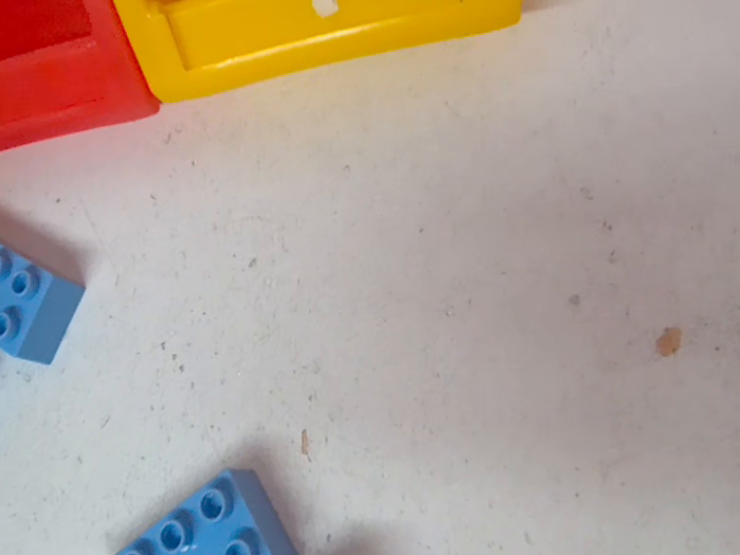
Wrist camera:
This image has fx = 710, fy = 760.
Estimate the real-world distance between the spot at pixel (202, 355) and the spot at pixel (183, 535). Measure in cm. About 6.1 centimeters
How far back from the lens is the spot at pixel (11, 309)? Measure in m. About 0.250 meters
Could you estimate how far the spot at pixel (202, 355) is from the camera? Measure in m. About 0.247 meters
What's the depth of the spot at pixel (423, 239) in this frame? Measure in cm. About 23.6 centimeters
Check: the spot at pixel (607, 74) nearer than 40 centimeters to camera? Yes
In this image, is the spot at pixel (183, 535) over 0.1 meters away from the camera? Yes
